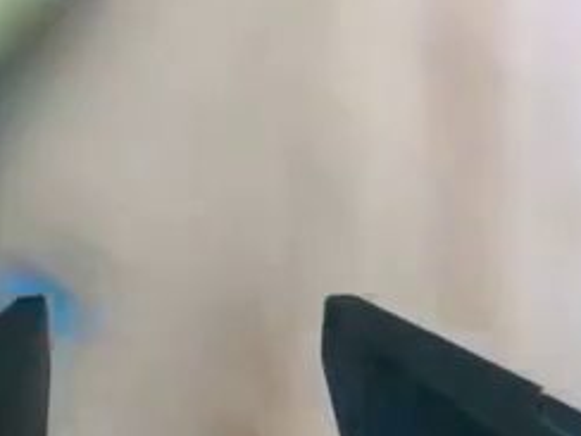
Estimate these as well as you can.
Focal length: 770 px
Measured in 3D, the distance from the spot at (x=534, y=248) to the spot at (x=139, y=360) is 11.4 cm.
From the lens, the spot at (x=165, y=113) is about 21.3 cm away.
The direct distance between the spot at (x=165, y=113) and the spot at (x=579, y=356) works out to 12.5 cm.
Measured from the camera, the spot at (x=29, y=215) is 18.9 cm away.
